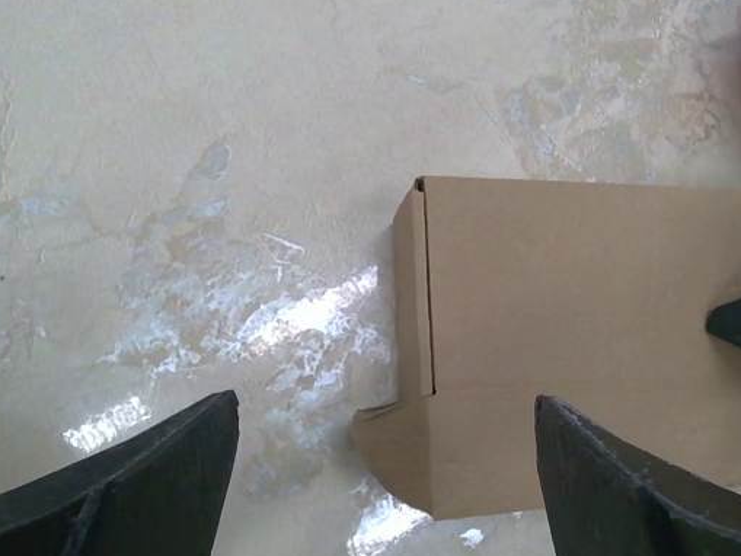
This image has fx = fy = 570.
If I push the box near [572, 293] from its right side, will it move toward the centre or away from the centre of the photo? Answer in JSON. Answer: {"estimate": "toward the centre"}
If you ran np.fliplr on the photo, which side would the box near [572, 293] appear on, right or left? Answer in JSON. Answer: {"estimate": "left"}
